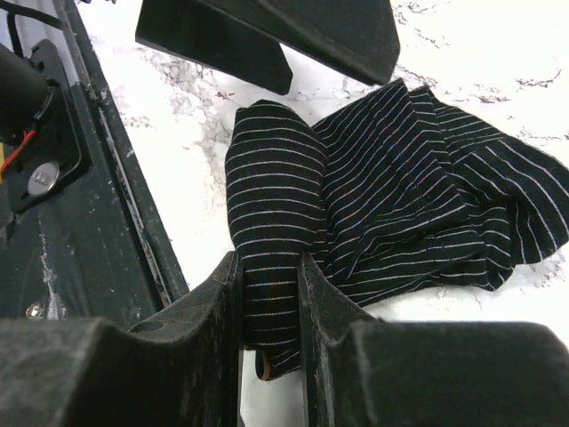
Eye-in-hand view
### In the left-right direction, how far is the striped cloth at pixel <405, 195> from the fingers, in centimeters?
right: 5.5 cm

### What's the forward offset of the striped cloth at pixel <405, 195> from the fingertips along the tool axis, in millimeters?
approximately 19 mm

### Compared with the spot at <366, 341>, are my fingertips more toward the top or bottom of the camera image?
top

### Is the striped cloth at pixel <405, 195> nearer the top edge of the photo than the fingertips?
yes

